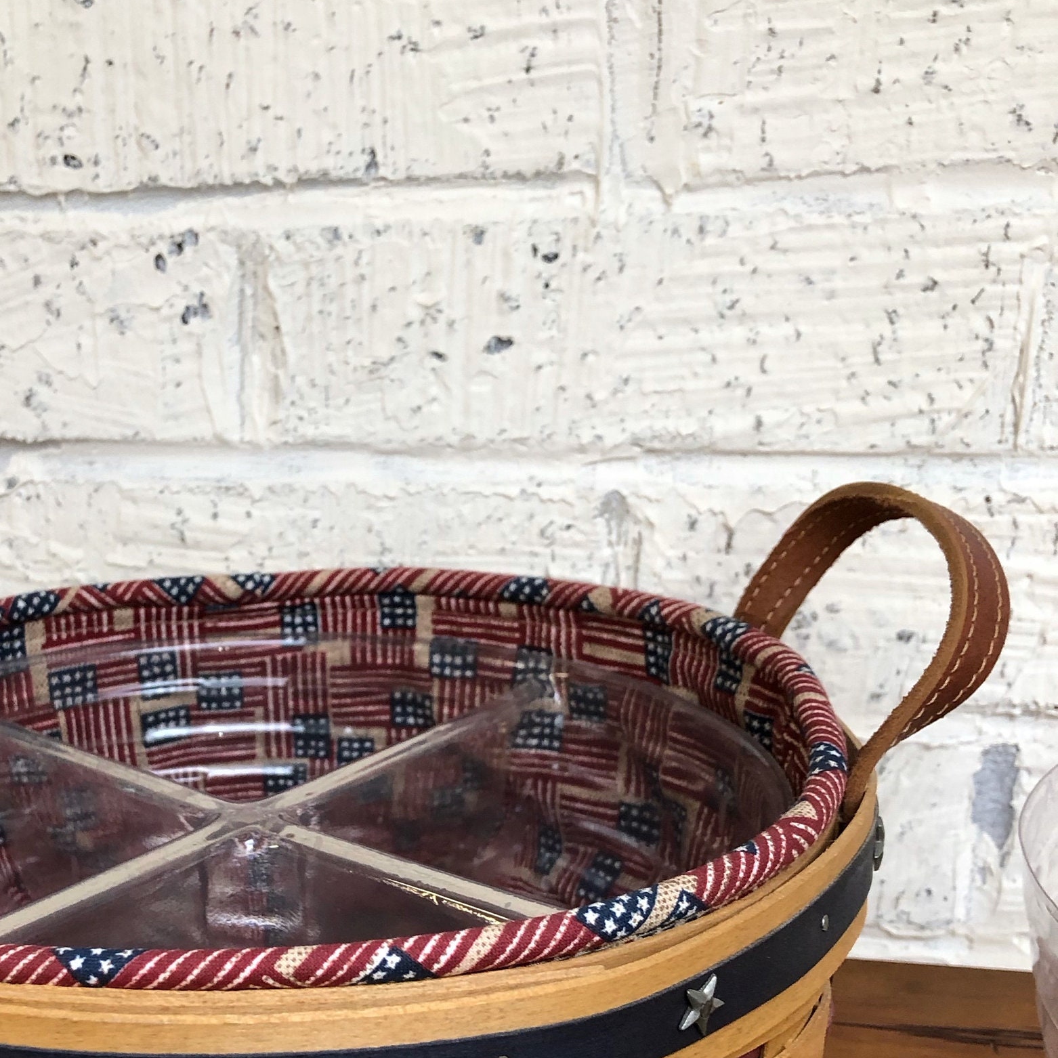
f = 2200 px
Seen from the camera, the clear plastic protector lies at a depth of 59.1 cm.
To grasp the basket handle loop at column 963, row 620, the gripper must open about 5.1 cm.
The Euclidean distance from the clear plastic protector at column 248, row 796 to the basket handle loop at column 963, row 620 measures 20.7 cm.
